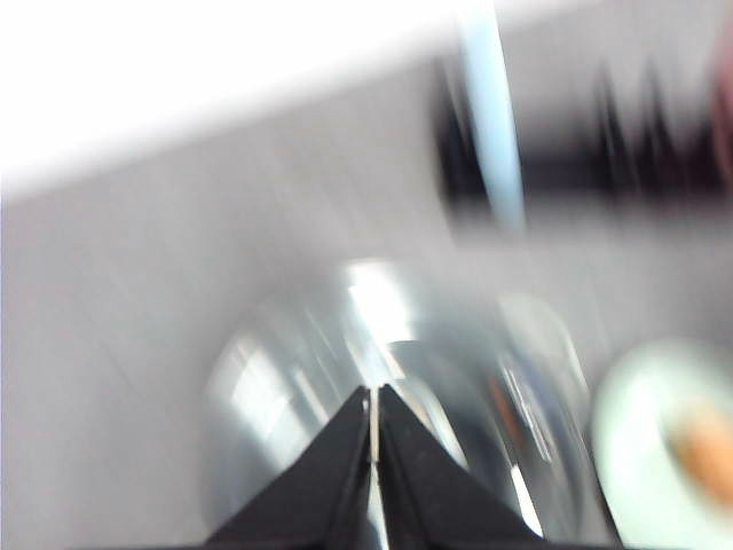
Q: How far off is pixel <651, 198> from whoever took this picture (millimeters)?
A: 604 millimeters
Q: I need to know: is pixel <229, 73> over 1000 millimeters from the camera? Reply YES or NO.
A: NO
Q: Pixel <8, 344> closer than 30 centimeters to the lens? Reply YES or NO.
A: NO
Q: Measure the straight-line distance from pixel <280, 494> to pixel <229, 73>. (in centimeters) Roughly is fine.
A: 70 centimeters
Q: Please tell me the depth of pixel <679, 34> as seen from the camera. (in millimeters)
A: 786 millimeters
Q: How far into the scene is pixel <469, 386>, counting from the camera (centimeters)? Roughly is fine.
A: 48 centimeters
